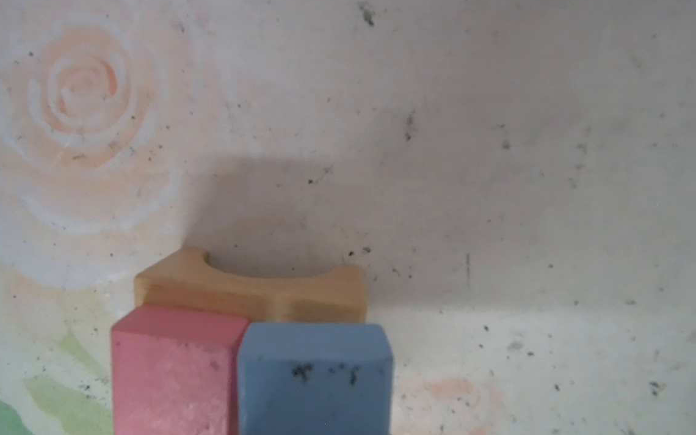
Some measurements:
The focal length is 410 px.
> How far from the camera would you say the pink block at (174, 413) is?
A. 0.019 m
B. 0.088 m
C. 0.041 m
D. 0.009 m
B.
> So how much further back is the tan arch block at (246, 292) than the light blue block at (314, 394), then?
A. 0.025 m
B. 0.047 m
A.
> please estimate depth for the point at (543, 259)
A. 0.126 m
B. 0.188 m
A.
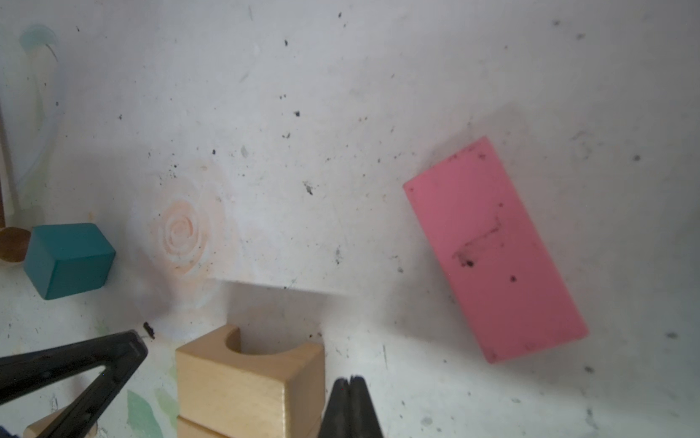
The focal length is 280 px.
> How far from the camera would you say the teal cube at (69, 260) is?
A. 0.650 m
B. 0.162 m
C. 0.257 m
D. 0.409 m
B.
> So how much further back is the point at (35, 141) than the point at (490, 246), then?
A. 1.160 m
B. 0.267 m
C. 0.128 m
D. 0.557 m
C.
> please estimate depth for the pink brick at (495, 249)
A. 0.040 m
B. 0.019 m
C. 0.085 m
C.
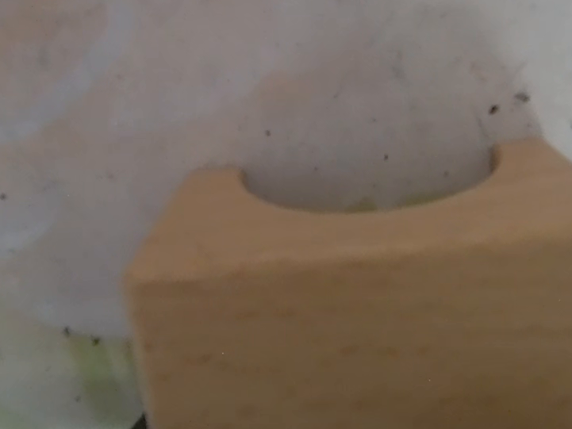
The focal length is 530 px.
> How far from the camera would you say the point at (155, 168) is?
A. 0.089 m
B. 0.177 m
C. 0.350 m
A.
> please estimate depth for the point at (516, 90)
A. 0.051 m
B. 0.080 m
B.
